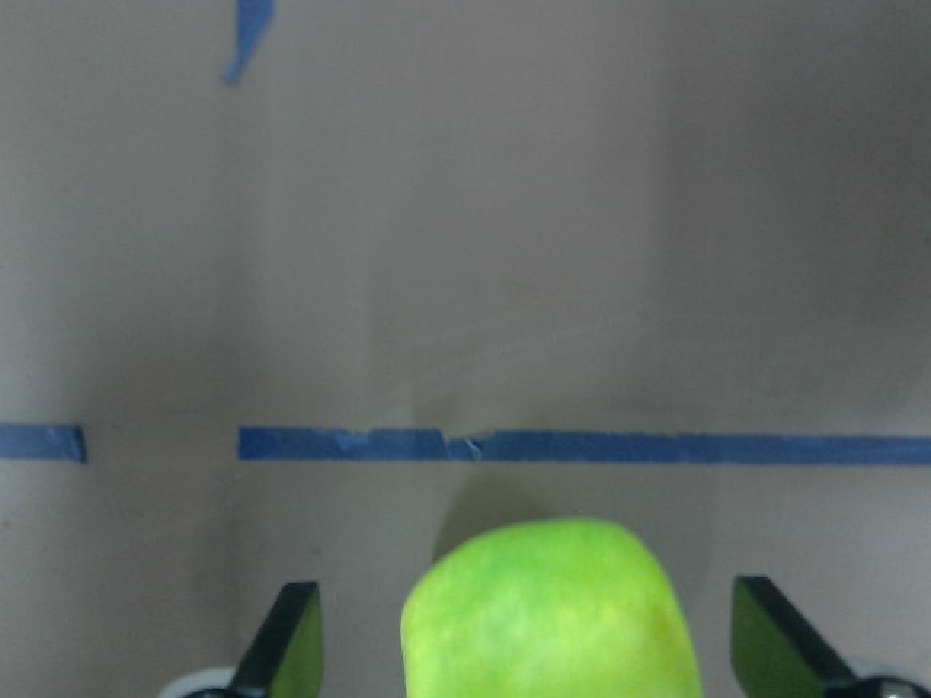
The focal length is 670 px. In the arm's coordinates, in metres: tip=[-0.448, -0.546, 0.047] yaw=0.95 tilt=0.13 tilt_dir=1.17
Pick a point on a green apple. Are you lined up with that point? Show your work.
Green apple: pixel (557, 607)
Where the gripper would land: (503, 551)
Error right in the image ≈ 0.013 m
Error up in the image ≈ -0.011 m
Image right, in the arm's axes = (cos(yaw), sin(yaw)) = (cos(0.95), sin(0.95)) = (0.582, 0.813)
Image up, in the arm's axes = (-sin(yaw), cos(yaw)) = (-0.813, 0.582)
Move = error right × image right + error up × image up = 0.013 × (0.582, 0.813) + (-0.011) × (-0.813, 0.582) = (0.017, 0.004) m
Goal = tip + move = (-0.448, -0.546) + (0.017, 0.004) = (-0.431, -0.542) m
Length of the move = √(0.017² + 0.004²) = 0.017 m
Lined up (within 0.02 m)? 0.017 < 0.02, so yes
